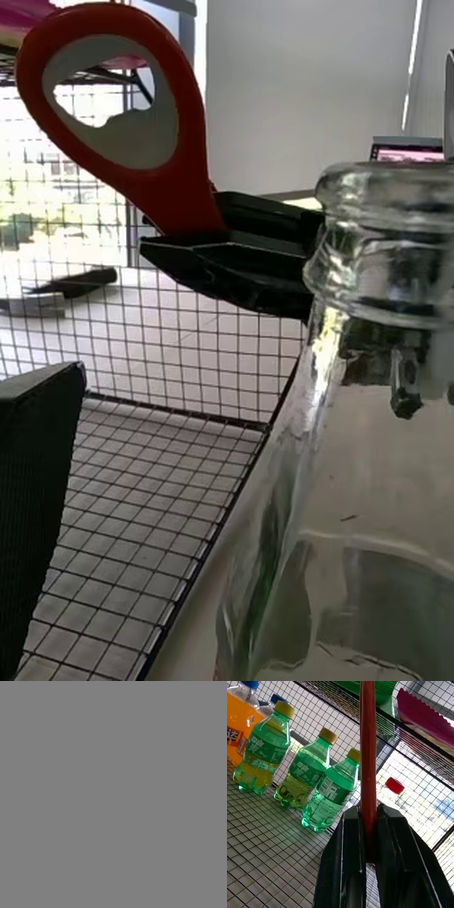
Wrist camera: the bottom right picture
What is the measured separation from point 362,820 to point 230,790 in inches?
11.64

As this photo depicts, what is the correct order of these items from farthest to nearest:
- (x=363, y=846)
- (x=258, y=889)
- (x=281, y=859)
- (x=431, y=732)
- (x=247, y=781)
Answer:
1. (x=247, y=781)
2. (x=281, y=859)
3. (x=258, y=889)
4. (x=431, y=732)
5. (x=363, y=846)

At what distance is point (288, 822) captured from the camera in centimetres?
32.1

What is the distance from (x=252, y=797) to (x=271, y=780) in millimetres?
43

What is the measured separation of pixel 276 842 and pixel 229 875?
0.265 ft

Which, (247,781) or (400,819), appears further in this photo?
(247,781)

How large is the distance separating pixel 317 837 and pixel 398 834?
283 millimetres

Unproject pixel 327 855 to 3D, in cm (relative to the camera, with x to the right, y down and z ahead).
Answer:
(-0.4, 2.1, 6.5)

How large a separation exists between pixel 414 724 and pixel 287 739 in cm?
22.5

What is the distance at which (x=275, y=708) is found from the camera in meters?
0.295

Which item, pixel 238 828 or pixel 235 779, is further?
pixel 235 779

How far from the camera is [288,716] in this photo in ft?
0.995

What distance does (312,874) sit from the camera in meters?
0.251

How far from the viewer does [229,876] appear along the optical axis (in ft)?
0.609

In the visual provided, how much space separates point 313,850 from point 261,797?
136 mm

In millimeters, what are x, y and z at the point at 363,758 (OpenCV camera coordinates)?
(10, -16, 85)

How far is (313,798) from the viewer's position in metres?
0.329

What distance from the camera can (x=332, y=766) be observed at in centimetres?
32.4

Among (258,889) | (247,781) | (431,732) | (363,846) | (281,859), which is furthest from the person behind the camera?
(247,781)

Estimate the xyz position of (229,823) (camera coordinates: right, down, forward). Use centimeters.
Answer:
(-14.3, 3.7, 24.4)

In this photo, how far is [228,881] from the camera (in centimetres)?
18.2

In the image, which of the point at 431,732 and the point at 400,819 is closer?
the point at 400,819

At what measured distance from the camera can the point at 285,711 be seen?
0.977ft
